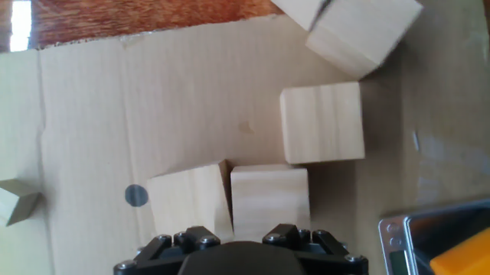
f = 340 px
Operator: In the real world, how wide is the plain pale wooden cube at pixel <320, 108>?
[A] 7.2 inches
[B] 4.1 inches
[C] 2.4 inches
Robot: [C] 2.4 inches
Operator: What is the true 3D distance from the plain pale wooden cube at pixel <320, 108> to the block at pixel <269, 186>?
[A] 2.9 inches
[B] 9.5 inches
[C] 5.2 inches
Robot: [A] 2.9 inches
